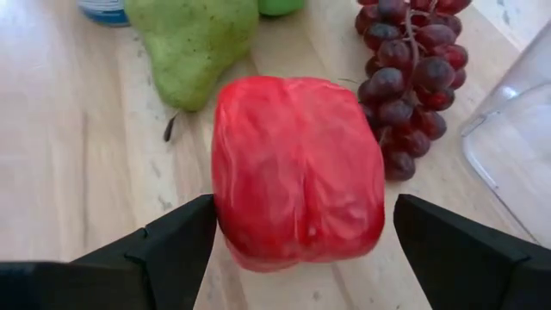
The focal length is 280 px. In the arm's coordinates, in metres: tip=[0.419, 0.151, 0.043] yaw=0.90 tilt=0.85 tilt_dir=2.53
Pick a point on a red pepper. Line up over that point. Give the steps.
Red pepper: at (296, 168)
Spot straight below the gripper: (302, 202)
Offset right in the picture ≈ -0.002 m
Offset up in the picture ≈ 0.006 m
Picture right, in the arm's axes = (cos(yaw), sin(yaw)) = (cos(0.90), sin(0.90)) = (0.622, 0.783)
Picture up, in the arm's axes = (-sin(yaw), cos(yaw)) = (-0.783, 0.622)
Move = offset right × picture right + offset up × picture up = -0.002 × (0.622, 0.783) + 0.006 × (-0.783, 0.622) = (-0.006, 0.002) m
Target = tip + move = (0.419, 0.151) + (-0.006, 0.002) = (0.413, 0.153) m
Distance to move = √((-0.006)² + 0.002²) = 0.006 m
Lined up already (within 0.02 m)? 0.006 < 0.02, so yes
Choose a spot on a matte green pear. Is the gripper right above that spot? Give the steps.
Matte green pear: at (194, 43)
Spot straight below the gripper: (302, 202)
Offset right in the picture ≈ -0.056 m
Offset up in the picture ≈ 0.092 m
Picture right, in the arm's axes = (cos(yaw), sin(yaw)) = (cos(0.90), sin(0.90)) = (0.622, 0.783)
Picture up, in the arm's axes = (-sin(yaw), cos(yaw)) = (-0.783, 0.622)
Move = offset right × picture right + offset up × picture up = -0.056 × (0.622, 0.783) + 0.092 × (-0.783, 0.622) = (-0.107, 0.013) m
Target = tip + move = (0.419, 0.151) + (-0.107, 0.013) = (0.312, 0.164) m
Distance to move = √((-0.107)² + 0.013²) = 0.108 m
Lined up (within 0.02 m)? 0.108 ≥ 0.02, so no
